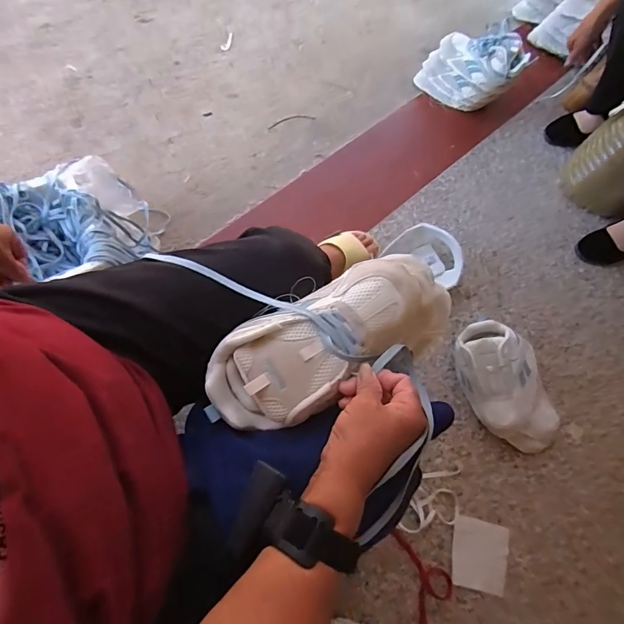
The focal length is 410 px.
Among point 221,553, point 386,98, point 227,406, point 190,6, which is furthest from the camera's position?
point 190,6

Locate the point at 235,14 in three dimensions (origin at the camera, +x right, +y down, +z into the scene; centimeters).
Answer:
(-24.9, -96.3, 131.5)

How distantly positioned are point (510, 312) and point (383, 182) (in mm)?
428

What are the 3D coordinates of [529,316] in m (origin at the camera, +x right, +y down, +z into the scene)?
(0.496, 0.011, 0.929)

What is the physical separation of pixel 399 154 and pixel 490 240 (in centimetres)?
31.0

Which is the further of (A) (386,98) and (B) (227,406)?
(A) (386,98)

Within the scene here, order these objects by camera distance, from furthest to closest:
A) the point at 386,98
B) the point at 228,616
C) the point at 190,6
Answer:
the point at 190,6, the point at 386,98, the point at 228,616

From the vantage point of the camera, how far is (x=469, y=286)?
3.098 ft

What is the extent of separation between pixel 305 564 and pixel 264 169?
904 millimetres

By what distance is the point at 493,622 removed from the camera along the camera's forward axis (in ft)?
2.395

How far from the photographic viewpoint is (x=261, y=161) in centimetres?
101.8

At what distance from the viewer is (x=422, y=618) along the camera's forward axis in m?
0.719

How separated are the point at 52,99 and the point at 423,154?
1.004 m

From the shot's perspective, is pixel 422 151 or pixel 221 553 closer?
pixel 221 553

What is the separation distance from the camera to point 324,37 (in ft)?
3.888

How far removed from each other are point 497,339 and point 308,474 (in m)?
0.574

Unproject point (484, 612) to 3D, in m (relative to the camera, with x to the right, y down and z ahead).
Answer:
(0.312, 0.544, 0.736)

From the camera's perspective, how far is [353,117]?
1066mm

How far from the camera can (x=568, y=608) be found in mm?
748

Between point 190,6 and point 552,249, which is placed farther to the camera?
point 190,6

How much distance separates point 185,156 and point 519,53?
0.838 meters

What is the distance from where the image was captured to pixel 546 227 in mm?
999

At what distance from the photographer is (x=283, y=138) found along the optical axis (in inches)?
41.17
